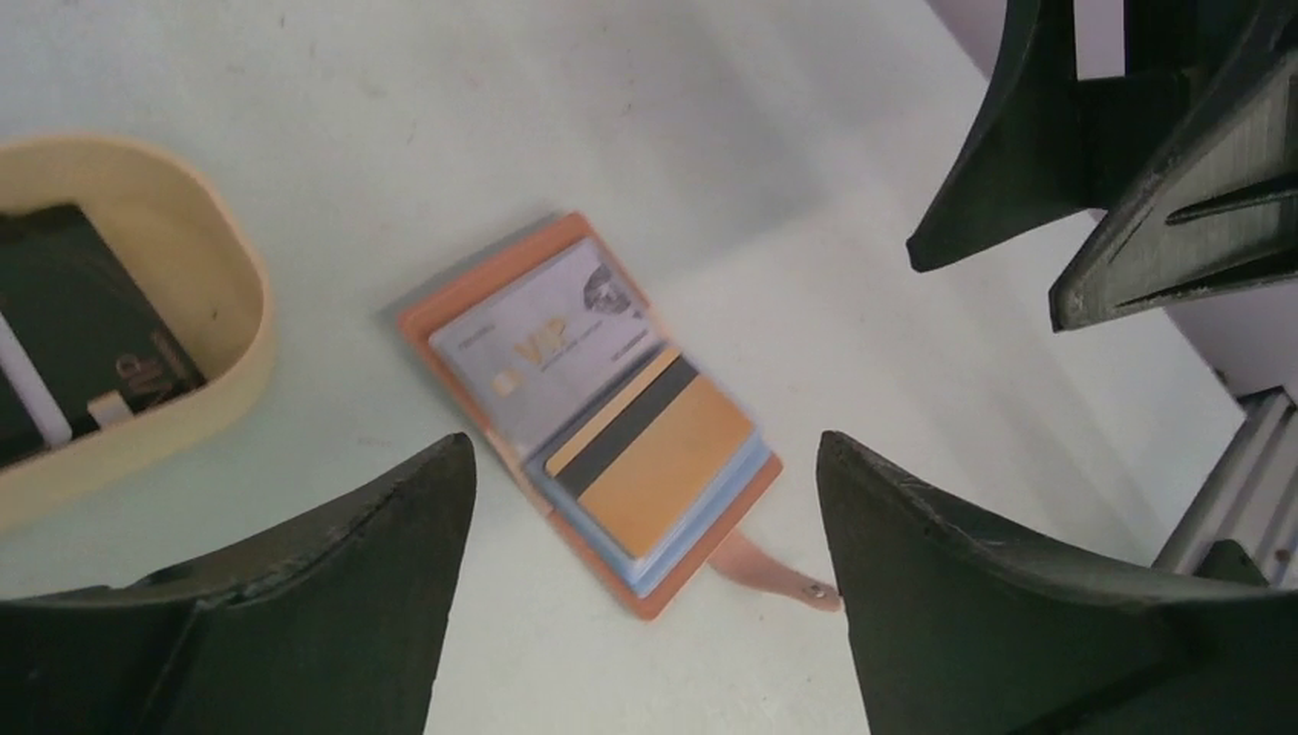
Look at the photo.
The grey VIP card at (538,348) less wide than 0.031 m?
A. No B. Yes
A.
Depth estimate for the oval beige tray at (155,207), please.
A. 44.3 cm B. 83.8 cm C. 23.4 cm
C.
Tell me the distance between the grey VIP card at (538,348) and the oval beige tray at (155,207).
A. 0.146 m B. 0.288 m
A.
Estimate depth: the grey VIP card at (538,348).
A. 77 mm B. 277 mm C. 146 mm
B.
